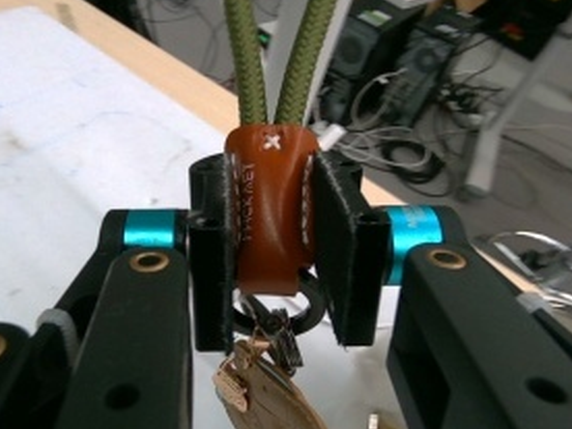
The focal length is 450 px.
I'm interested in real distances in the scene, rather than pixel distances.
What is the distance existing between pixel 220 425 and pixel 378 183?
1.300 meters

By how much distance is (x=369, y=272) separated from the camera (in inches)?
3.52

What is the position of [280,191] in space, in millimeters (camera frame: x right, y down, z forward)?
(-2, -6, 113)

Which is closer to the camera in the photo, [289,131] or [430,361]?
[430,361]

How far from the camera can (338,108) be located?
154.8cm

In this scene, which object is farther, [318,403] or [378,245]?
[318,403]

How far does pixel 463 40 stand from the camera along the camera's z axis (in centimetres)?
149.7

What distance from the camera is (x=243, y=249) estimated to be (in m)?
0.110

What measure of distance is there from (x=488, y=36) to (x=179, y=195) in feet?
8.814

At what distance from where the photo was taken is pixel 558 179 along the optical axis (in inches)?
69.14

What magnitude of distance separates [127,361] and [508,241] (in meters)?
1.509

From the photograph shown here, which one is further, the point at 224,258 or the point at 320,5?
the point at 320,5

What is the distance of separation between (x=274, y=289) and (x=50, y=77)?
0.340 meters

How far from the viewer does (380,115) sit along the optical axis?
1.630m

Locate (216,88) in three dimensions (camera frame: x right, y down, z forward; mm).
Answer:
(-65, -118, 417)

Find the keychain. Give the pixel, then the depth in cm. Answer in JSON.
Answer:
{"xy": [270, 212], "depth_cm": 11.1}

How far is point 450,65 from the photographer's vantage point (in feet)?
5.089

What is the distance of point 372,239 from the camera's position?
87mm
